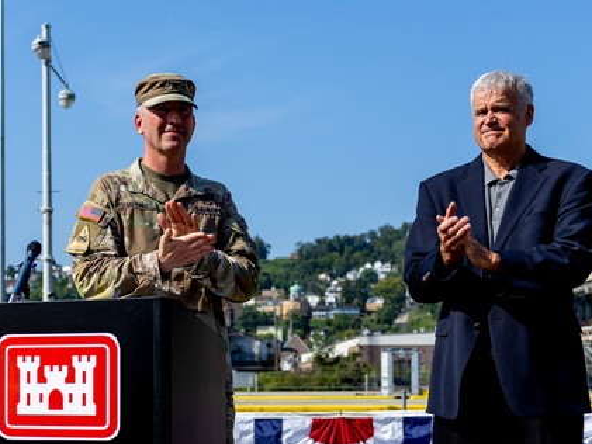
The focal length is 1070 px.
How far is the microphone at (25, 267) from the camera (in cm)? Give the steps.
Edge pixels: (38, 240), (17, 301)
Physical span across the view ≈ 19.6 cm
Span in pixels = √((38 − 17)² + (301 − 240)²) = 65 px
Depth = focal length × physical span / span in pixels = 1070 × 19.6 / 65 = 322.6 cm
